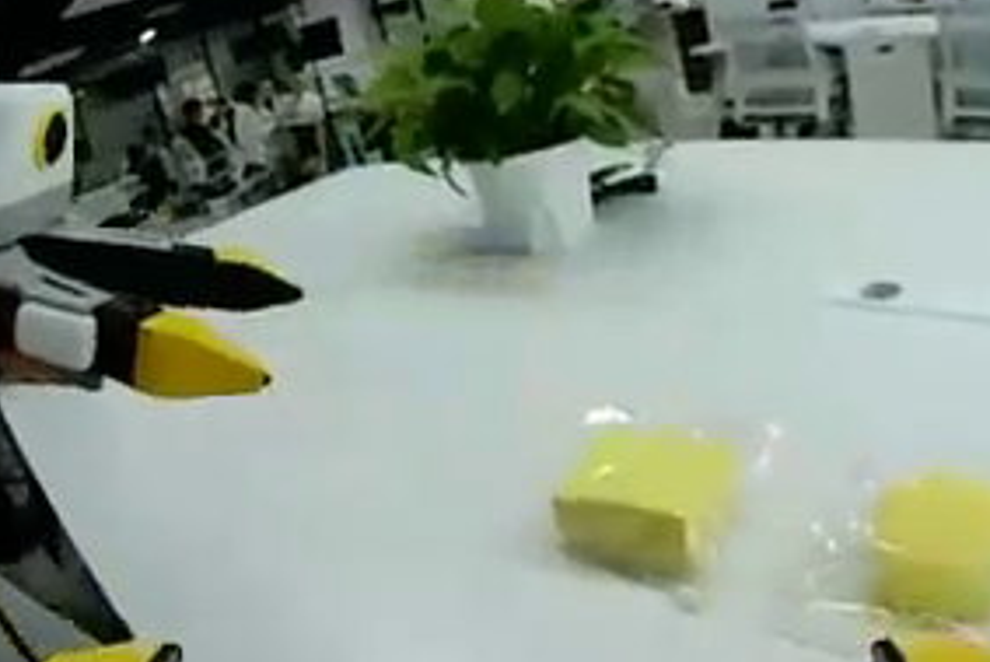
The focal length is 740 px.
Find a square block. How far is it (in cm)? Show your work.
Location: (652, 495)
Opposite edges: (563, 478), (729, 523)
Span in pixels = sqrt((729 - 563)^2 + (523 - 478)^2) = 172 px
True span ≈ 9.5 cm
Depth = focal length * true span / span in pixels = 740 * 9.5 / 172 = 40.9 cm
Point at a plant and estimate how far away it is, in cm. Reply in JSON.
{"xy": [515, 103], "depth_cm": 76.0}
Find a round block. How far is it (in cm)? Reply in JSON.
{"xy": [942, 541], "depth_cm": 29.1}
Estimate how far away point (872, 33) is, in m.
2.778
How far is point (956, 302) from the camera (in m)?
0.558
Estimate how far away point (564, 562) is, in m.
0.404
